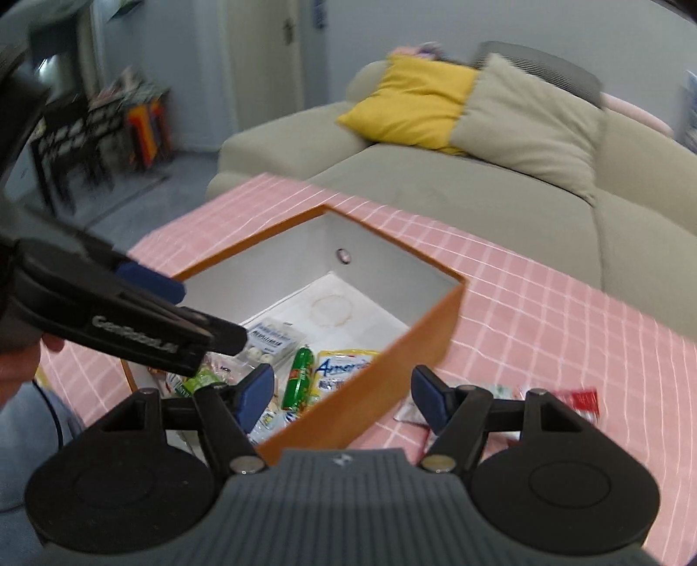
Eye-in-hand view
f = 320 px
the spot at (552, 103) depth (from camera): 0.72 metres.
camera depth of the spot at (248, 46): 1.93 metres.
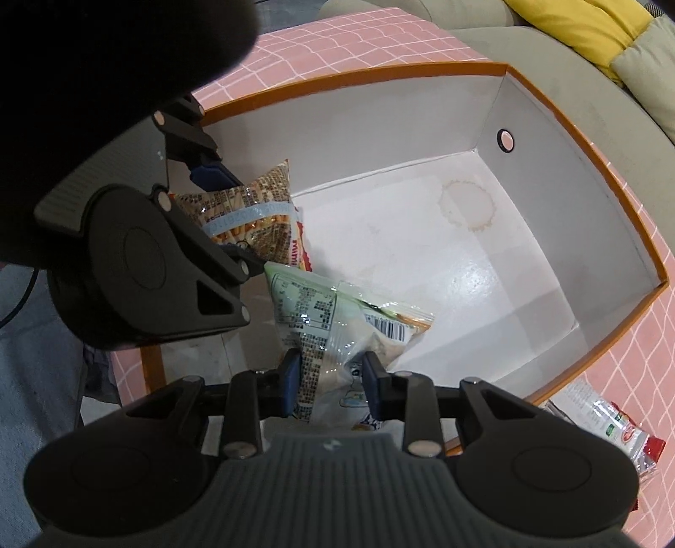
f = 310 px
the spot at (438, 361) depth (from camera): 0.23 metres.
camera depth of the spot at (194, 308): 0.09 metres.
